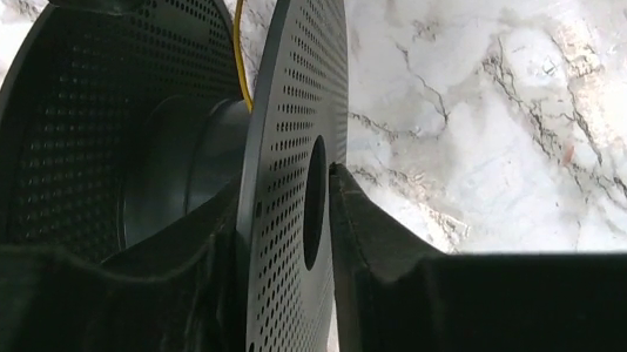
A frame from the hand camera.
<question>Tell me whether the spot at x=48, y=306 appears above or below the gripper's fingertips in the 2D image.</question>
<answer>below</answer>
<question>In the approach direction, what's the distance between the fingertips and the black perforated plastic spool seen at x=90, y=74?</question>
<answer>22mm</answer>
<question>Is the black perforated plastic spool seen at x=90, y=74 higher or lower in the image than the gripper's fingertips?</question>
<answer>higher</answer>
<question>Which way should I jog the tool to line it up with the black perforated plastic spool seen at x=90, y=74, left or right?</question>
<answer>left</answer>
